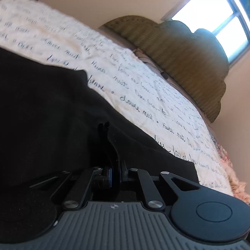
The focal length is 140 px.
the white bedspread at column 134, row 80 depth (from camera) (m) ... 0.381
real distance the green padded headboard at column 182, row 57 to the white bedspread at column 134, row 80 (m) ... 1.328
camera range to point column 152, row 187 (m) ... 0.077
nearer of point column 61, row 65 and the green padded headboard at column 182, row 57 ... point column 61, row 65
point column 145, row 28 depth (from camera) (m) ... 1.133
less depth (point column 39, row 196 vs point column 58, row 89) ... point column 39, row 196
